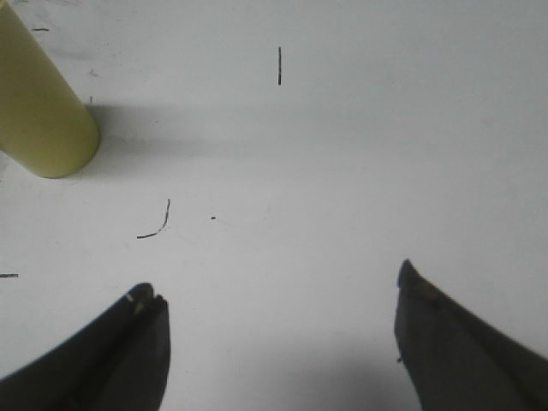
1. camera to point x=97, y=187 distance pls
32.5 centimeters
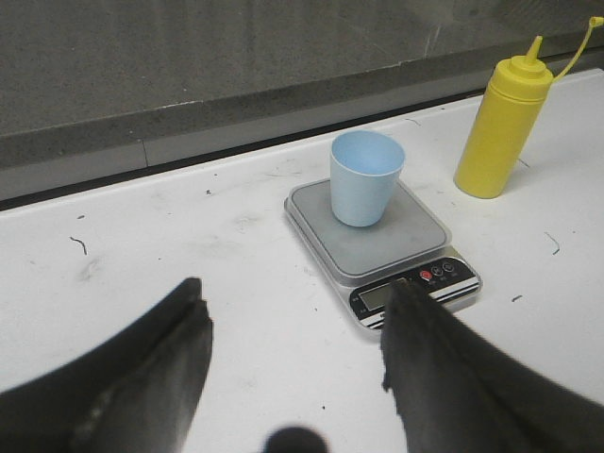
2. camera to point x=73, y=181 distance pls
56.5 centimeters
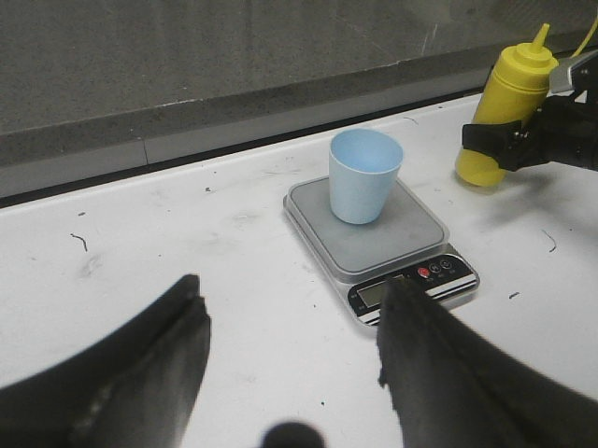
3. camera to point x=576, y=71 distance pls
43.9 centimeters
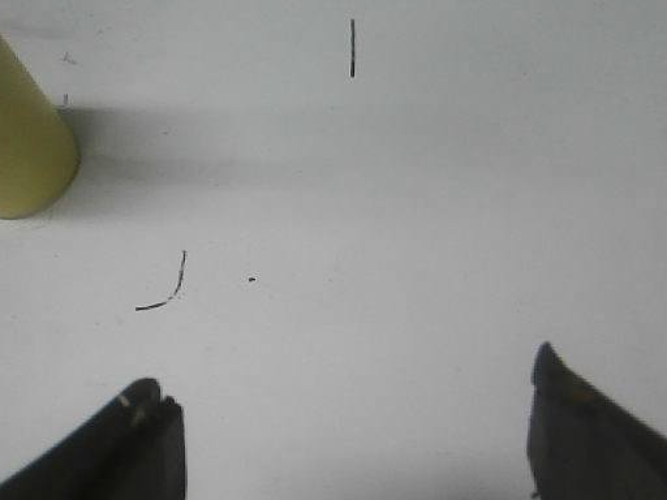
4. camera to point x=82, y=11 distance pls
37.1 centimeters
